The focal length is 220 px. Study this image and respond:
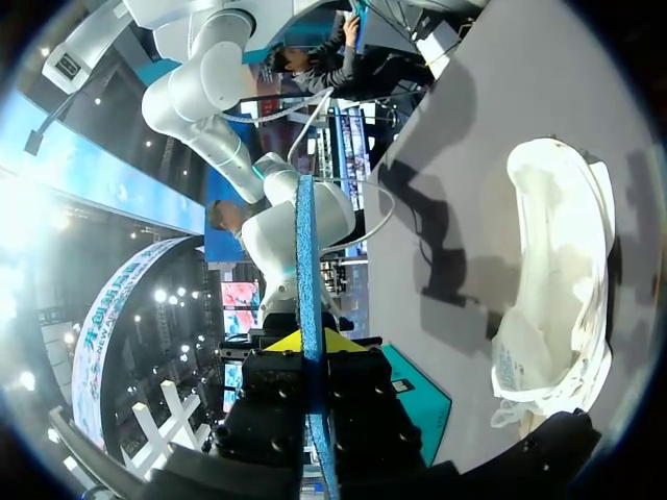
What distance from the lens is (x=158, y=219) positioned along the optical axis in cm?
384.6

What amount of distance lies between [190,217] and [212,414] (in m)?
6.094

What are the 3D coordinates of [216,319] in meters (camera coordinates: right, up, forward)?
(-3.395, -2.171, 5.997)

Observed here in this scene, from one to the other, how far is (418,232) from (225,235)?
207.4 cm

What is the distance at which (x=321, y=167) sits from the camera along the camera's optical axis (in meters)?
2.560

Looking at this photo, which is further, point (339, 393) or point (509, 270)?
point (509, 270)

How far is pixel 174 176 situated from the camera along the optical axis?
15.140 feet

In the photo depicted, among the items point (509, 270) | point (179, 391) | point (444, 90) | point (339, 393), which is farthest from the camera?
point (179, 391)

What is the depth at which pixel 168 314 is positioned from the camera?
14.149 feet

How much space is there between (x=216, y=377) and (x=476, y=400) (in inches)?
301.50

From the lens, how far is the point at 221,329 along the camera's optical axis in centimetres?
598.8

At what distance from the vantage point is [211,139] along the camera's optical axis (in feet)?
1.335

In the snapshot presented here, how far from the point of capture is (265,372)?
6.8cm

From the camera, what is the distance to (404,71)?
3.265ft

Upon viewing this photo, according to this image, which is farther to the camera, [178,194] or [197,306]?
[197,306]

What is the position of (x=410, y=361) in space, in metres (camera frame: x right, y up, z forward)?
(0.222, -0.298, 0.498)

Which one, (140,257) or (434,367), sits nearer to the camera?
(434,367)

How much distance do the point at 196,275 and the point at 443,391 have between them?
659.1cm

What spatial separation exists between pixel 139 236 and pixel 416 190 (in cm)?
553.9

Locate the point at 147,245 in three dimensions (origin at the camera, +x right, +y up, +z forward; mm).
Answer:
(-4240, 92, 3984)

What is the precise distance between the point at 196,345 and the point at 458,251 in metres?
7.002

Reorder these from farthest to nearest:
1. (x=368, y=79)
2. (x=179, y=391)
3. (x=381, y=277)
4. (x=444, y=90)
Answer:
(x=179, y=391), (x=368, y=79), (x=381, y=277), (x=444, y=90)

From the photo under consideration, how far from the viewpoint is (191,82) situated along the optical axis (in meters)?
0.213
